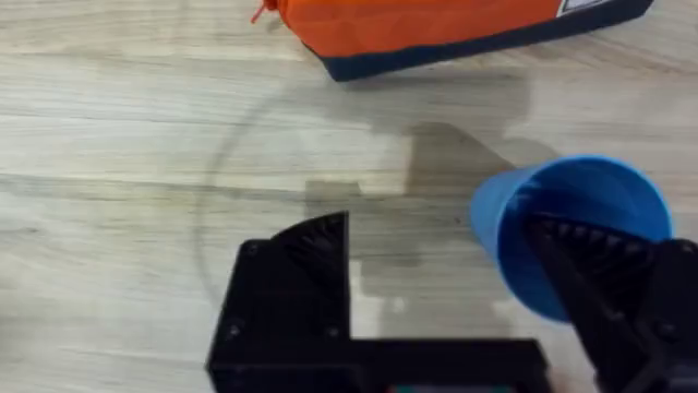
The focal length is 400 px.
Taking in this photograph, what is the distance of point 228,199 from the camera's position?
293 millimetres

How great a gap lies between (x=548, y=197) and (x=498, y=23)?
0.365ft

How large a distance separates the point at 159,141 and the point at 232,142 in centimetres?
5.6

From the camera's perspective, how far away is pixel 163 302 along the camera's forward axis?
30.5 centimetres

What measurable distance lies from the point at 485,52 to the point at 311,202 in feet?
0.515

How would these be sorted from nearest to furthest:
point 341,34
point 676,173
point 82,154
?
point 341,34 < point 676,173 < point 82,154

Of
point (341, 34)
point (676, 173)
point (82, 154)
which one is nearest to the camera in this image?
point (341, 34)

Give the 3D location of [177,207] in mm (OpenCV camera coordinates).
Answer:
(-126, 6, 297)

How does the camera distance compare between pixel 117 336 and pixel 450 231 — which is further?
pixel 117 336

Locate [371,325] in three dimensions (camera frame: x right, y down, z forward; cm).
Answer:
(1.9, 9.2, 29.1)

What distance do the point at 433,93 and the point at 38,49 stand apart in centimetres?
29.4

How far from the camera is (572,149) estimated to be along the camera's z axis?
0.268 meters

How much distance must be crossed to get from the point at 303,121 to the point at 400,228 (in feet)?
0.338

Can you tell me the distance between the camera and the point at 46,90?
0.983 ft

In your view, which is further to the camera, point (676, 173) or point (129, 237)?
point (129, 237)

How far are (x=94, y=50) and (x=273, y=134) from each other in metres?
0.148

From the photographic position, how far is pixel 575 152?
26.8cm

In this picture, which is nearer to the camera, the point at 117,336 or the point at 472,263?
the point at 472,263

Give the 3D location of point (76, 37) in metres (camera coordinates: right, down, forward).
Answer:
(-0.200, -0.121, 0.294)

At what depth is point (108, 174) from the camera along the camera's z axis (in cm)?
30.0

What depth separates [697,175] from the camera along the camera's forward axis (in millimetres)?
262

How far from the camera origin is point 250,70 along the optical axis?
28.4cm

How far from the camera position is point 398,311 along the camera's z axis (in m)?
0.288
